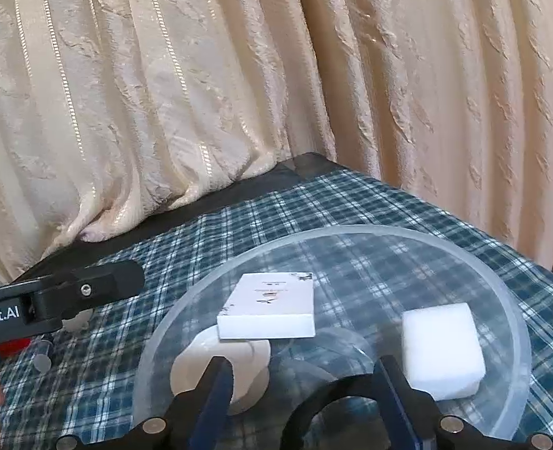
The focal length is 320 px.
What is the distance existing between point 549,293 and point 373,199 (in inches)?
9.34

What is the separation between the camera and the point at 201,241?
40.4 cm

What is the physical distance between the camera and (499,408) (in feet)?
0.299

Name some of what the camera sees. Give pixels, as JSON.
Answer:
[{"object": "black striped band", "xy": [345, 445]}]

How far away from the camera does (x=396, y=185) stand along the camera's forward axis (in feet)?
2.240

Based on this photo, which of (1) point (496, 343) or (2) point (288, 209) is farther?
(2) point (288, 209)

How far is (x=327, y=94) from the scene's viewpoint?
0.611m

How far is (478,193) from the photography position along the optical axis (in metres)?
0.797

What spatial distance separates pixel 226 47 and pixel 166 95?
153 millimetres

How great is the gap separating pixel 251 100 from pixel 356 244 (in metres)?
0.440

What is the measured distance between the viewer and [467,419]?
11.5 centimetres

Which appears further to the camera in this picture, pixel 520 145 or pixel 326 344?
pixel 520 145

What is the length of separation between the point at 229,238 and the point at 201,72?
0.372m

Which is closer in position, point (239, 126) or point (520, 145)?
point (239, 126)

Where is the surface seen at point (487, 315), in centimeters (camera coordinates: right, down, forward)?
(12.5, 4.9, 15.4)

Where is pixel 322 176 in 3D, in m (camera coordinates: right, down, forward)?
(0.072, -0.077, 0.502)

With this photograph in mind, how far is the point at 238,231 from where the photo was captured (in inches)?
15.71

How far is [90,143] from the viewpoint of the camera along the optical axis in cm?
53.9
